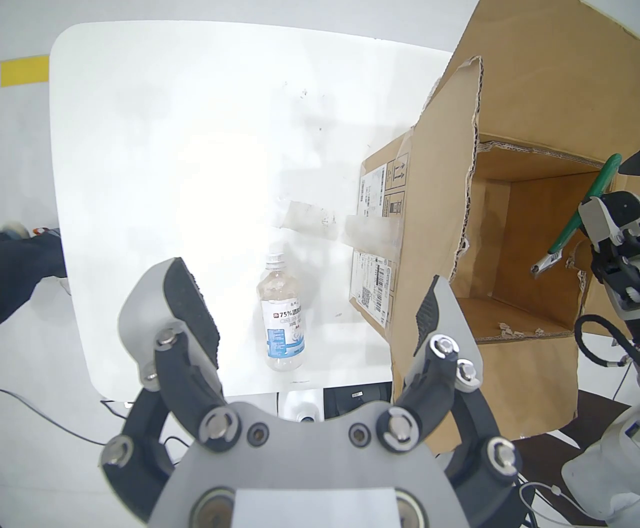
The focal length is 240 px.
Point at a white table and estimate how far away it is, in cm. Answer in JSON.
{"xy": [174, 175], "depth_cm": 34.6}
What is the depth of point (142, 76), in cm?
31.5
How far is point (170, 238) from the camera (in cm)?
36.2
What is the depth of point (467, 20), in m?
0.923
